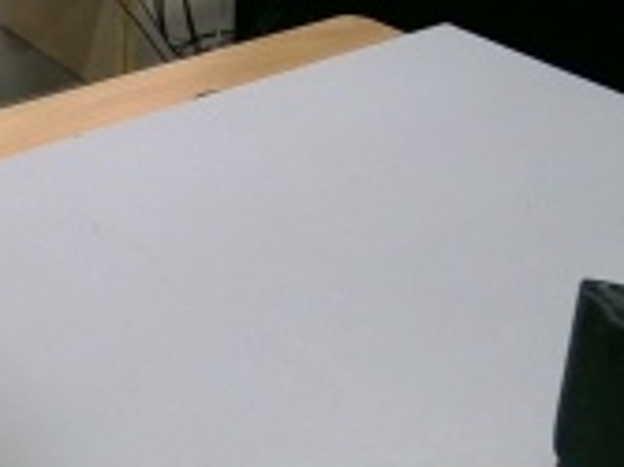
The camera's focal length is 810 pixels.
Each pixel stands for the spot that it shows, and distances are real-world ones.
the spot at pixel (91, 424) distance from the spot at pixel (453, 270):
22.2 cm
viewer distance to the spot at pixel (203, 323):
39.1 cm
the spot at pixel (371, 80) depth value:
65.6 cm
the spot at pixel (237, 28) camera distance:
168.3 cm
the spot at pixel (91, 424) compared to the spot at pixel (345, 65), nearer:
The spot at pixel (91, 424)
